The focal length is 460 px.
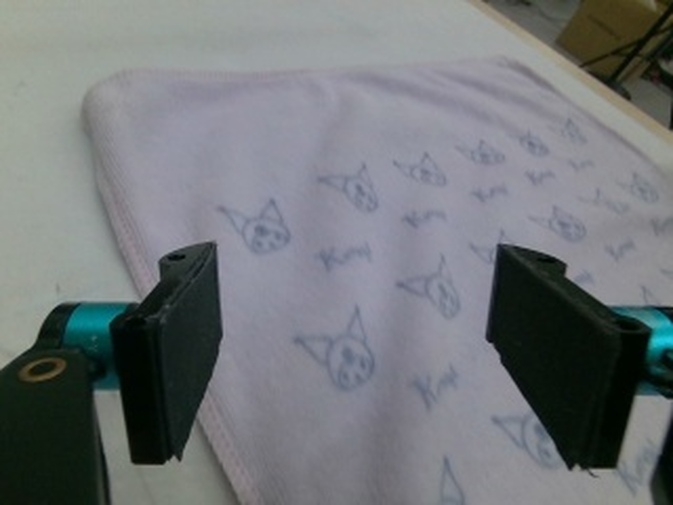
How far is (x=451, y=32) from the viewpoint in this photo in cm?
40.4

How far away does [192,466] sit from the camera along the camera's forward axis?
4.76 inches

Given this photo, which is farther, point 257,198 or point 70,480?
point 257,198

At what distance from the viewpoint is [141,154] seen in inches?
7.40

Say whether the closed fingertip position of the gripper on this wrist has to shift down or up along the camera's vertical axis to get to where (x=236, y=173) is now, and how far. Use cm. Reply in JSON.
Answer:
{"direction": "up", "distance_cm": 4.2}

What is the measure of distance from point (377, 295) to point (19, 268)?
0.409 feet

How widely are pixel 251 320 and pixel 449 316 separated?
0.265 feet

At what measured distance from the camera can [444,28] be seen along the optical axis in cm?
40.4

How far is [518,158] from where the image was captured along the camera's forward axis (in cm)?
29.1

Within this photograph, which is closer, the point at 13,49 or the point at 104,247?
the point at 104,247

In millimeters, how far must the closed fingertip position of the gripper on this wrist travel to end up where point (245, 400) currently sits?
54

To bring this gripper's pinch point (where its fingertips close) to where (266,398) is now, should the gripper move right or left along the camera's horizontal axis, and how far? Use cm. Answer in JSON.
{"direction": "left", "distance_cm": 2.5}

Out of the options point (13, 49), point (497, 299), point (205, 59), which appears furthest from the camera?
point (205, 59)

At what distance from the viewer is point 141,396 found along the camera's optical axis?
68 millimetres

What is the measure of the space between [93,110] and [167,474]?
15.7cm

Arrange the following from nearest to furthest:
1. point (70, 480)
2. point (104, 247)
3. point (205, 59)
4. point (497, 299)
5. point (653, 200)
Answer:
point (70, 480), point (497, 299), point (104, 247), point (205, 59), point (653, 200)

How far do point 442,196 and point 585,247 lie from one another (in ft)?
0.28

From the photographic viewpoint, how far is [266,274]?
0.17 metres

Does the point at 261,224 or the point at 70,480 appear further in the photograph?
the point at 261,224

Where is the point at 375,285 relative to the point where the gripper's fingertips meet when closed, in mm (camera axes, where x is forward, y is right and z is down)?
(71, 12, 6)

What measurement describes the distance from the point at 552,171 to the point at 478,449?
20.3 cm

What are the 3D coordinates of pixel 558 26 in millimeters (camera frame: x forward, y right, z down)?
(2848, 1353, -1382)

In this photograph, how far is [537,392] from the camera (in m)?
0.09

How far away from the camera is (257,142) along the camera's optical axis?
0.22 metres

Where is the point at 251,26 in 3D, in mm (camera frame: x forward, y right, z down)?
(293, -55, -147)

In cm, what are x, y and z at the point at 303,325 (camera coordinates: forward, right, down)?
(16.1, -1.2, 2.6)
